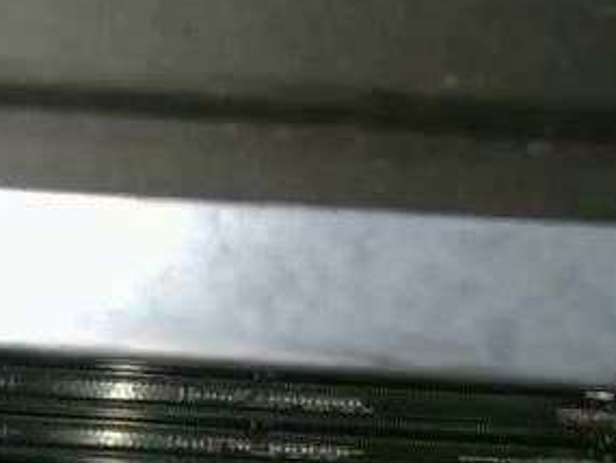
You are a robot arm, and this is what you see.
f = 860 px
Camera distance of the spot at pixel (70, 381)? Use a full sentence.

The distance from the camera to the spot at pixel (70, 381) is 18.3 centimeters.

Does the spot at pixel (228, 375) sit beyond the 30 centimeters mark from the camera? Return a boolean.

false

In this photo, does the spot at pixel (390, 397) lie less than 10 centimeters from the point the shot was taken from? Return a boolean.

false

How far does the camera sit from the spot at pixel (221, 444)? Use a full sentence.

From the viewpoint of this photo, the spot at pixel (221, 444) is 17.9 centimeters away.

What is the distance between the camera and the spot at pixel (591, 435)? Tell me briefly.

The depth of the spot at pixel (591, 435) is 17.3 centimeters.

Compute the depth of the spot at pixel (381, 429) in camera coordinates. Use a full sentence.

The distance from the camera to the spot at pixel (381, 429) comes out to 17.8 centimeters.

